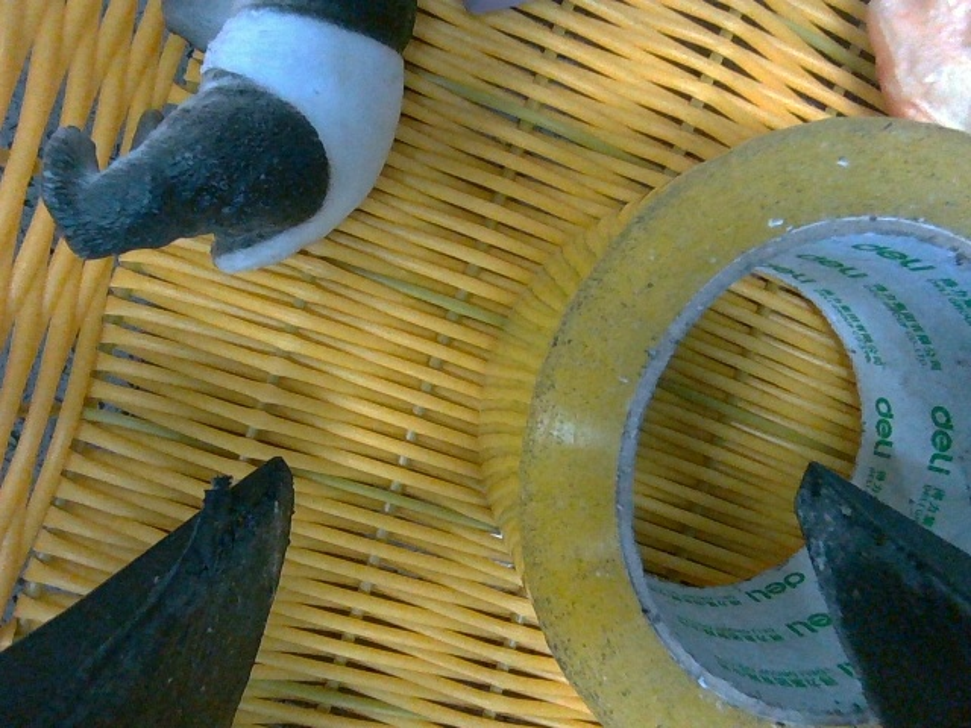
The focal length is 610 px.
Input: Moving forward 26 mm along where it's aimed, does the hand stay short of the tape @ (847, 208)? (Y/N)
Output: N
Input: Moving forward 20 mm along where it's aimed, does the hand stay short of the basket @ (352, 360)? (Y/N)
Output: Y
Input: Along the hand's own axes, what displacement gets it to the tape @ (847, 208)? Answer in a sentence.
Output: The hand-frame displacement from the fingertips to the tape @ (847, 208) is 0.044 m right, 0.043 m up and 0.011 m forward.
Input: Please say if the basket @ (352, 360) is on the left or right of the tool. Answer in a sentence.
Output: Compared with the jaws, the basket @ (352, 360) is off to the left.
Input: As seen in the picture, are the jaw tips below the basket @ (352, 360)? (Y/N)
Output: Y.
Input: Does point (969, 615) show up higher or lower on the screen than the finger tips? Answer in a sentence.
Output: Point (969, 615) is lower in the photo.
